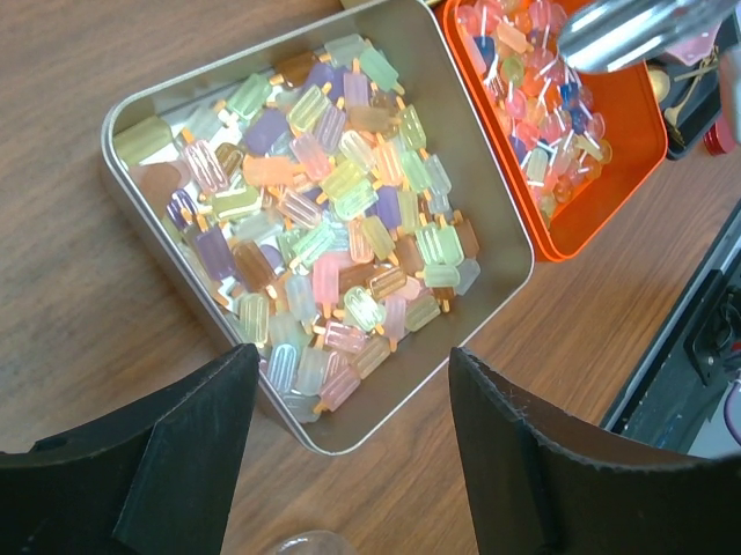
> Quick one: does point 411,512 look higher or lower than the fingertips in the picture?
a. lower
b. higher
a. lower
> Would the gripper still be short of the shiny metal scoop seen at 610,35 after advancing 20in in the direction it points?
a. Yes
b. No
b. No
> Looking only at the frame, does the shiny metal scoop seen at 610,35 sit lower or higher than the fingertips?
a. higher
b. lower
a. higher
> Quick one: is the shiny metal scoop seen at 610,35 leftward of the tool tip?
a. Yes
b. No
b. No
